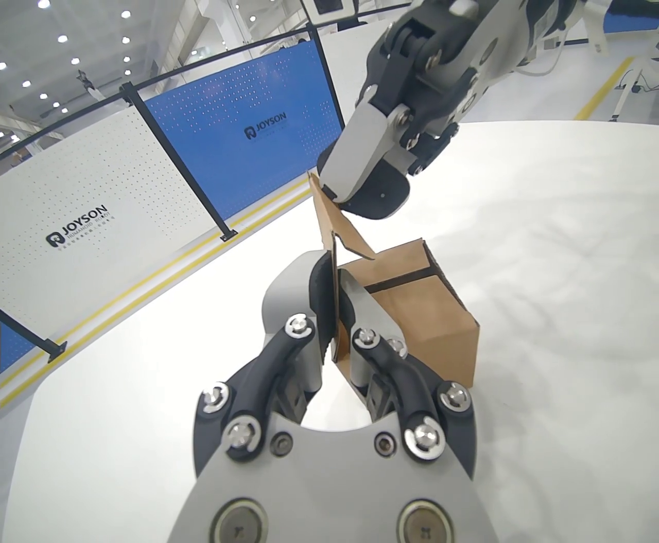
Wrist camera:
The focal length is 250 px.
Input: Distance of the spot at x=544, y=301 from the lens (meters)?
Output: 0.203 m or so.
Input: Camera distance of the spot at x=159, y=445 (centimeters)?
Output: Depth: 21.5 cm.
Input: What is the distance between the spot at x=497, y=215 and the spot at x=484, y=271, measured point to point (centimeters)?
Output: That's roughly 10.4 cm.
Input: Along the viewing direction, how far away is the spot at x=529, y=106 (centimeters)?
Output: About 230.9 cm.
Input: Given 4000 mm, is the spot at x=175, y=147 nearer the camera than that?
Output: Yes
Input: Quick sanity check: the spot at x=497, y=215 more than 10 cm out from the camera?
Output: Yes
